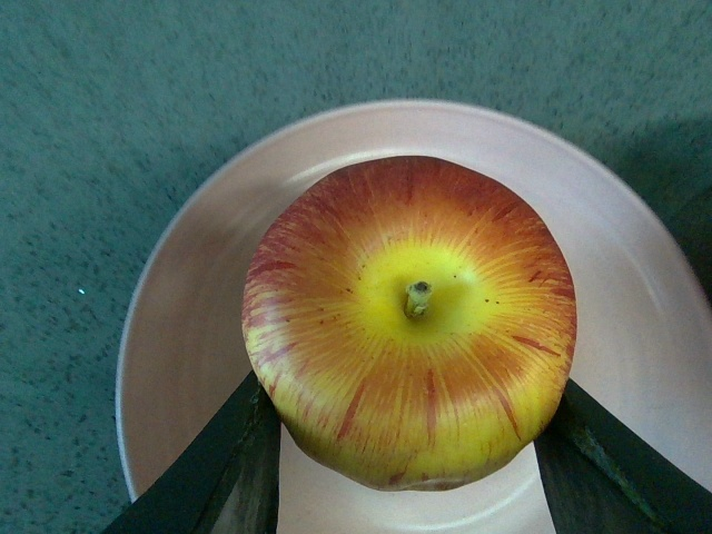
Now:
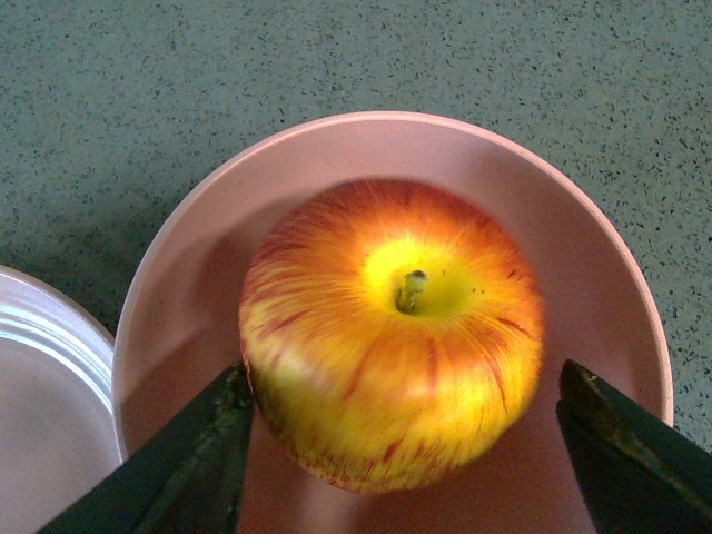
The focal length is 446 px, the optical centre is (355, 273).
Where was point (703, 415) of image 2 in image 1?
out of view
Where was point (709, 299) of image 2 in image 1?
out of view
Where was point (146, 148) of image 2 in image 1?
[600, 93]
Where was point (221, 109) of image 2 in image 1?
[667, 77]
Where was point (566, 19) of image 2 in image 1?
out of view
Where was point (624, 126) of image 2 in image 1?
out of view
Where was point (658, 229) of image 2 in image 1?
out of view
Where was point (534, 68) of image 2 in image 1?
out of view
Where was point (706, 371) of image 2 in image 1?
out of view
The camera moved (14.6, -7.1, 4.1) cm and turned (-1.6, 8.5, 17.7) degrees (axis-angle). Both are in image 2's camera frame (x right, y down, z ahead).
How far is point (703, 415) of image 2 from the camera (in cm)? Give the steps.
In image 1: out of view, so can't triangulate
Depth by eye ≈ 16.1 cm
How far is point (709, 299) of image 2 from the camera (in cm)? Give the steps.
In image 1: out of view, so can't triangulate
Depth by eye ≈ 17.5 cm
